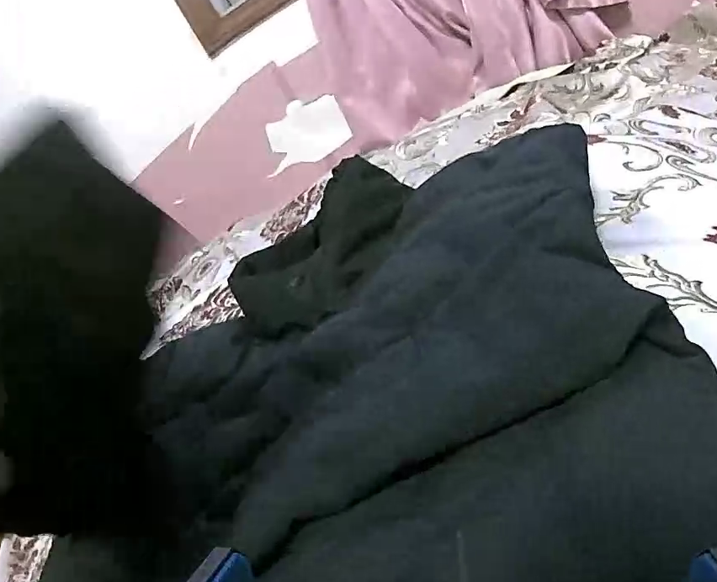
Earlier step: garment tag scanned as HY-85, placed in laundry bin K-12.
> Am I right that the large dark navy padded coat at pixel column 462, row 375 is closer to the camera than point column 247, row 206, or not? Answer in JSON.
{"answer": true}
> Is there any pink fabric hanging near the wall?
Yes, there is.
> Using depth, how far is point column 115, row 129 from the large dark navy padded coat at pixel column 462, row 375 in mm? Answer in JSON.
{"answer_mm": 1458}
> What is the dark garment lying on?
A patterned white bedspread
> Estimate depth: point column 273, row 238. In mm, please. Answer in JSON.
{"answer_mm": 971}
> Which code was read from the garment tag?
HY-85
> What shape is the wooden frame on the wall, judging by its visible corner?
Rectangular
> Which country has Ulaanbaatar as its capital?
Ulaanbaatar is the capital of Mongolia.
